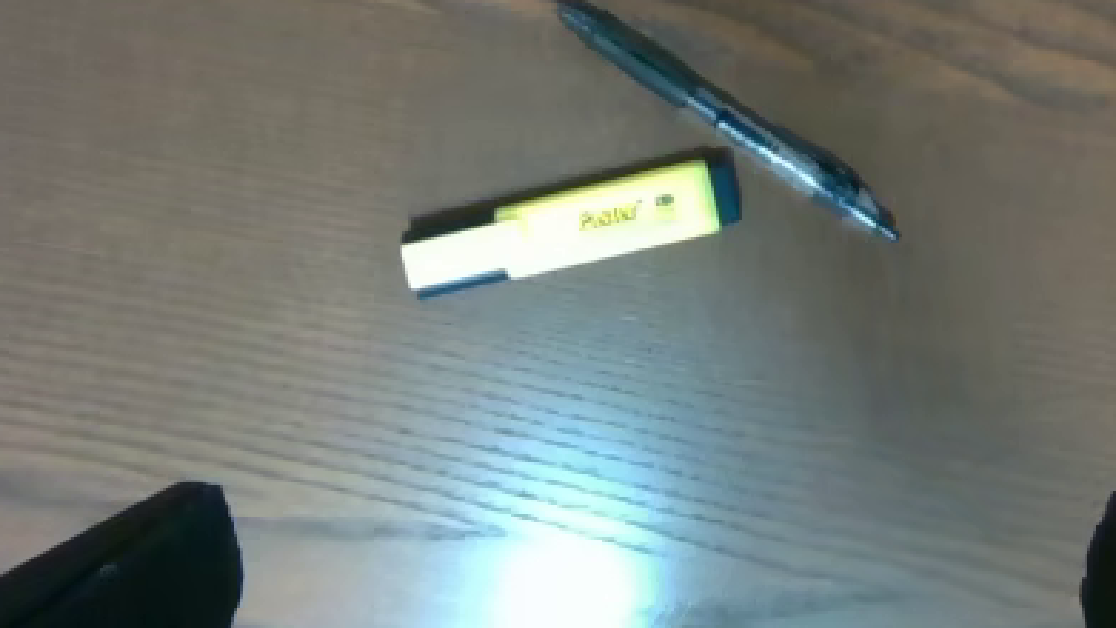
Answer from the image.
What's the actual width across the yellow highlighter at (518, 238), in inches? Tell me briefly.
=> About 1.0 inches across.
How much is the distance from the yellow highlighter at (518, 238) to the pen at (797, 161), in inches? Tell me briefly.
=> Best guess: 3.9 inches.
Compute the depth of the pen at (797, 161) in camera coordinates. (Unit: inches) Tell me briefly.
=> Depth: 12.7 inches.
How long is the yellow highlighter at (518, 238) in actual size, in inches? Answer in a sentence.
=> It comes to about 4.6 inches.
